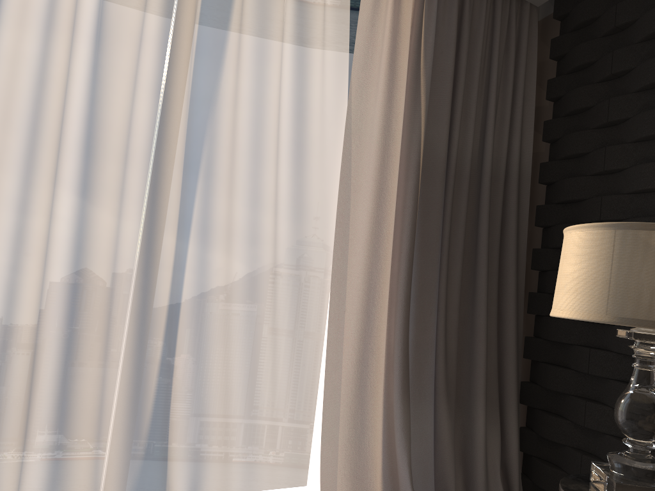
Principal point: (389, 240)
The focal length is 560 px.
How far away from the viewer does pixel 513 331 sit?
8.19ft

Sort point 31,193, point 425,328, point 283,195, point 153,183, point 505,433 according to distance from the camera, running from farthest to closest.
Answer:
point 505,433
point 425,328
point 283,195
point 153,183
point 31,193

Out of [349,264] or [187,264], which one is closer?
[187,264]

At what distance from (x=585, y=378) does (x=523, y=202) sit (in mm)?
859

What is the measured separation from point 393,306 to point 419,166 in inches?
22.6

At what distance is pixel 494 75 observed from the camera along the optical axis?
101 inches

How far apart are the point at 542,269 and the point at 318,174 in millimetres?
1089

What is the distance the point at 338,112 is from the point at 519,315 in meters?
1.21

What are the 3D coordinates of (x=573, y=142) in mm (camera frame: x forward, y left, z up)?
(2410, -789, 418)

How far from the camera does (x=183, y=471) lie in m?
1.90

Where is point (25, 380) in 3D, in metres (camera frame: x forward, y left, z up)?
(1.58, 1.02, -0.39)

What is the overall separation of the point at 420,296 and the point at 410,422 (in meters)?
0.50

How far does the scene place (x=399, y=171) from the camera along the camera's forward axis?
2.35 metres

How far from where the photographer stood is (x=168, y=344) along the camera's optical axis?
180 cm

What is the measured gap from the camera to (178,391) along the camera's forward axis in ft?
6.21

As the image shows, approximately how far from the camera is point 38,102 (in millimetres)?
1622

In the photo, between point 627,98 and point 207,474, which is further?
point 627,98

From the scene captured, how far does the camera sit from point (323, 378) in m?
2.15

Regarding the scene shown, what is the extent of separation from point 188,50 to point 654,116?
64.6 inches

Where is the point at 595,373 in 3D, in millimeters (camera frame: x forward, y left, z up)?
(2131, -779, -504)

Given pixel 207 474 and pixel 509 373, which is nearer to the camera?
pixel 207 474

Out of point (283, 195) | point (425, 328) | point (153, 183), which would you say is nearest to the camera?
point (153, 183)

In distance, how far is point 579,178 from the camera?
7.74ft
